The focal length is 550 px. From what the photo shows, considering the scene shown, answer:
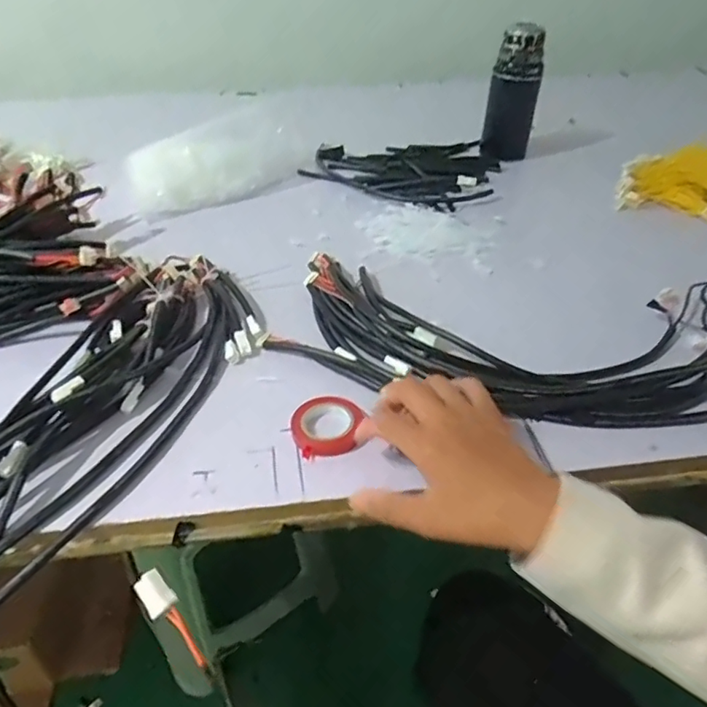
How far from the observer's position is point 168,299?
21.90 inches

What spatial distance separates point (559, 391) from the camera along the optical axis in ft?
1.533

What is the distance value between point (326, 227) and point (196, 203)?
20.0 centimetres

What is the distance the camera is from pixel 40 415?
0.434m

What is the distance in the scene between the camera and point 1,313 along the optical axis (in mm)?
568

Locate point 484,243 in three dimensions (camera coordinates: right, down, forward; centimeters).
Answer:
(16.9, -14.1, 70.5)

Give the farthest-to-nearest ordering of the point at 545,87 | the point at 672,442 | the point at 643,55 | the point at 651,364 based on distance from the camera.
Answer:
the point at 545,87
the point at 643,55
the point at 651,364
the point at 672,442

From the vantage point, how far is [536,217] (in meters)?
0.903

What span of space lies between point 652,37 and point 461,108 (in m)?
0.771

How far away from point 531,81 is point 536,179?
155 mm

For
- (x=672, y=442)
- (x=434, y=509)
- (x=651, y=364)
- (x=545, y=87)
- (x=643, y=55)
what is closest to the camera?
(x=434, y=509)

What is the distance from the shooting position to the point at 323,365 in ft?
1.726

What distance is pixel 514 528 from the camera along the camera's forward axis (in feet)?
1.102

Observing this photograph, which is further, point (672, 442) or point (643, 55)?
point (643, 55)

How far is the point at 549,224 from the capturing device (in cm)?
89.1

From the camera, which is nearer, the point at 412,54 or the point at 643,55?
the point at 643,55

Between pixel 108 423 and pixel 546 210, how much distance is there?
0.726 m

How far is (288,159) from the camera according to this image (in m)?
0.912

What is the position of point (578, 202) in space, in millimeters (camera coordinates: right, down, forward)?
(345, -231, 838)

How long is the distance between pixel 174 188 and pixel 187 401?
0.428 meters

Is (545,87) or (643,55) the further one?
(545,87)

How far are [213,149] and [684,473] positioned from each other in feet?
2.407

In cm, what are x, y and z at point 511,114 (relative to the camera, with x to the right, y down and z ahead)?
(27.4, -41.6, 95.0)
